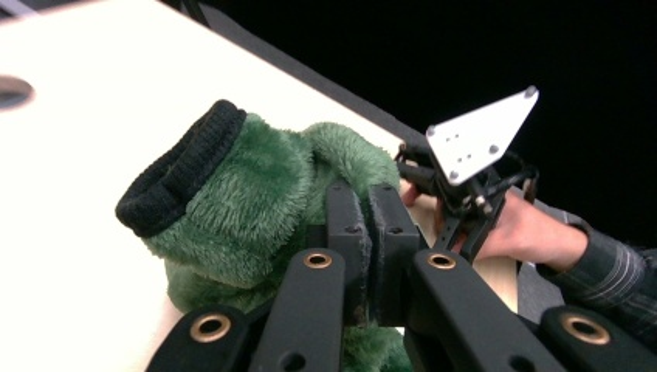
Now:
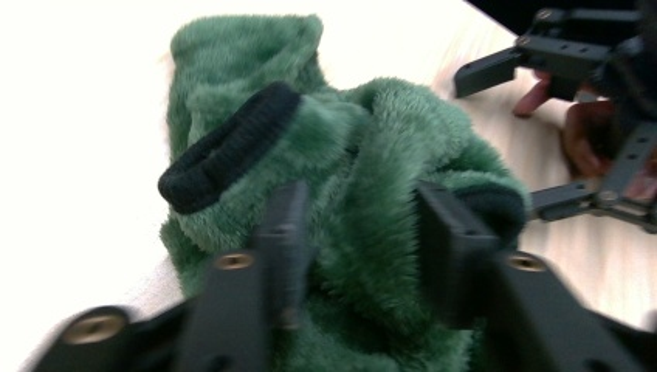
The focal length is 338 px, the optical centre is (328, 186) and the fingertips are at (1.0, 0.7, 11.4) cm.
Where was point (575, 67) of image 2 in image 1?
[421, 180]
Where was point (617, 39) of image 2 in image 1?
[435, 167]
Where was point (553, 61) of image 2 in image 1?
[410, 176]
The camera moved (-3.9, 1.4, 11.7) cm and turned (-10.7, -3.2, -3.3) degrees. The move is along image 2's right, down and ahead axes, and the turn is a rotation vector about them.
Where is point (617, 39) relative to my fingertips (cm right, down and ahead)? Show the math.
Match in image 1: (435, 167)
Lens distortion: small
Corrected for the turn = (435, 167) rotated by (10.7, 3.2, 3.3) degrees = (462, 108)
Shift in x = 462 − 617 = -155 px
Pixels from centre = 462 − 328 = 134 px
Depth = (focal length × move right − pixels from centre × move ahead) / shift = (338 × (-3.9) − 134 × 11.7) / (-155) = (-1318.2 − 1567.8) / (-155) = -2886 / (-155) = 18.6 cm
Right of the camera ≈ 16.1 cm
Down from the camera ≈ -8.2 cm
Offset = (right, down, depth) − fingertips = (16.1, -8.2, 18.6) − (1.0, 0.7, 11.4) = (15.1, -8.9, 7.2) cm
Would closing now pinch that exact spot? no
